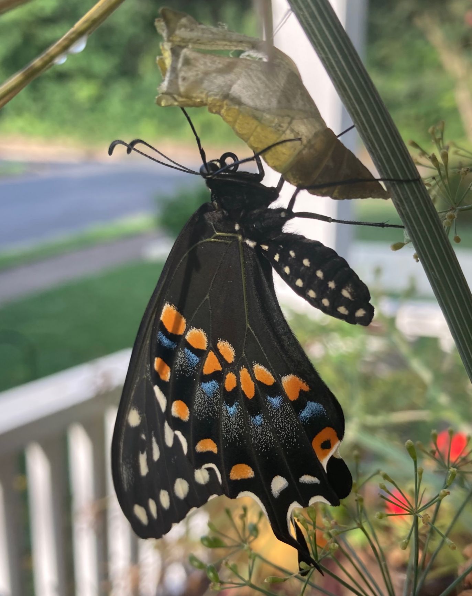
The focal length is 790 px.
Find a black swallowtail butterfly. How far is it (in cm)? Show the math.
Position in the image: (232, 369)
Edge pixels: (217, 494), (259, 160)
Size in the image = √((259 - 217)² + (494 - 160)²) = 337 px
Real size ≈ 3.9 cm
Depth = focal length × real size / size in the image = 790 × 3.9 / 337 = 9.1 cm
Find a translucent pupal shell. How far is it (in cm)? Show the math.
Position in the image: (258, 105)
Edge pixels: (157, 22), (385, 198)
Size in the image = √((385 - 157)² + (198 - 22)²) = 288 px
Real size ≈ 2.8 cm
Depth = focal length × real size / size in the image = 790 × 2.8 / 288 = 7.7 cm
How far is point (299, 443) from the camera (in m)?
0.09
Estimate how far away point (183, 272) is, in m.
0.10
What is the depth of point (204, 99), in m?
0.08
